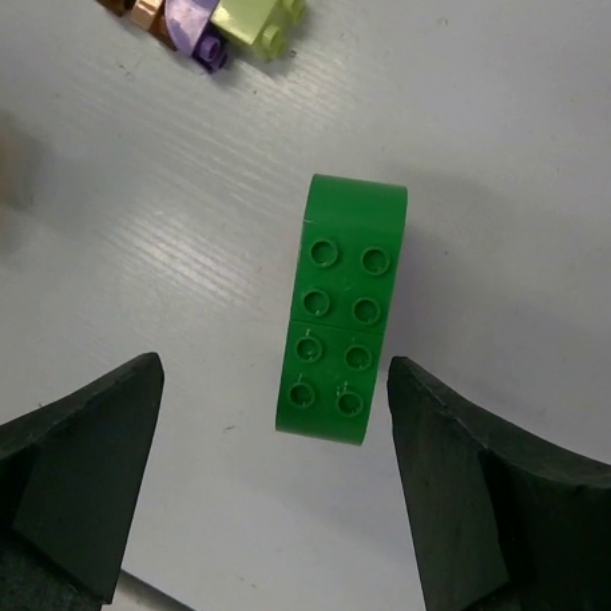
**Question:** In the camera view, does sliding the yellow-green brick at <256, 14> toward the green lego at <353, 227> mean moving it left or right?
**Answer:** right

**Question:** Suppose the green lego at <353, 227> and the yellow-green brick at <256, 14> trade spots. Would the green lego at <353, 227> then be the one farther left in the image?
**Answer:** yes

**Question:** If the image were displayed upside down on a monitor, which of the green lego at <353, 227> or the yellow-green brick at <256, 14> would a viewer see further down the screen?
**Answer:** the yellow-green brick

